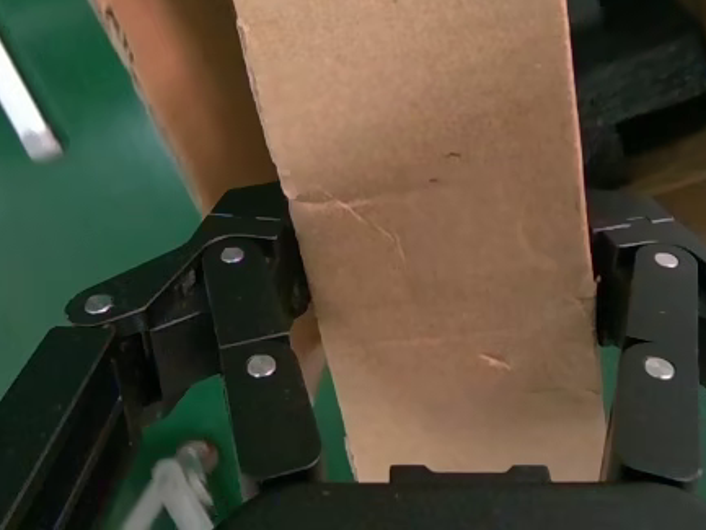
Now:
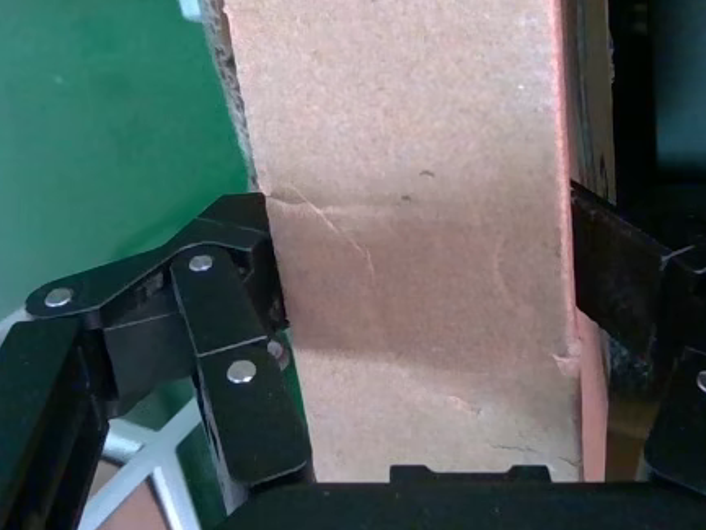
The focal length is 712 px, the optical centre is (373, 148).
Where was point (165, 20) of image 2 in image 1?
[6, 172]
